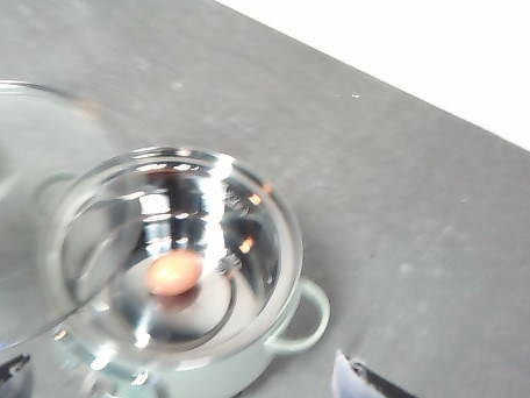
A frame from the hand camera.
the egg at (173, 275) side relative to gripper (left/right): Left.
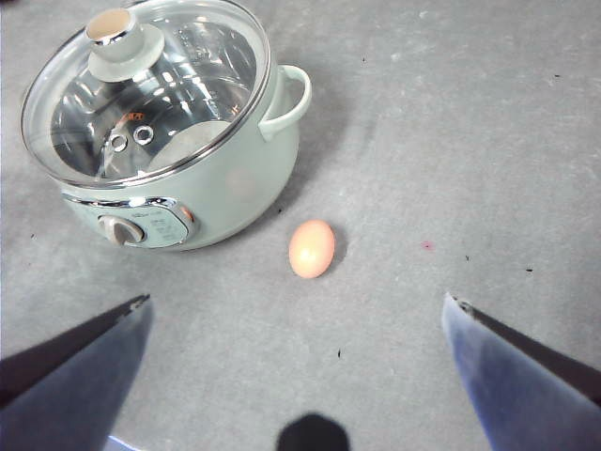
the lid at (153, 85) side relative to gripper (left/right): Left.
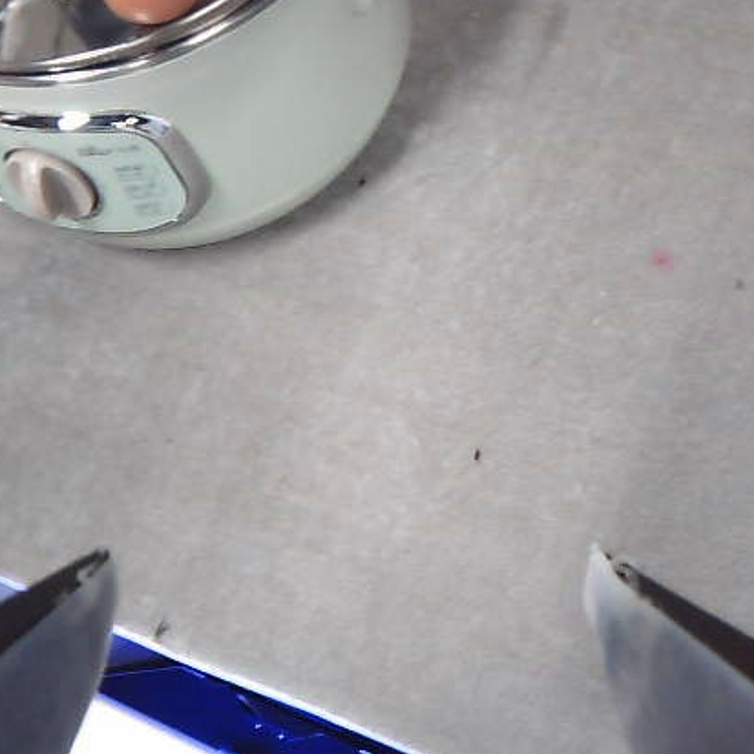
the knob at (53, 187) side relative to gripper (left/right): Left.
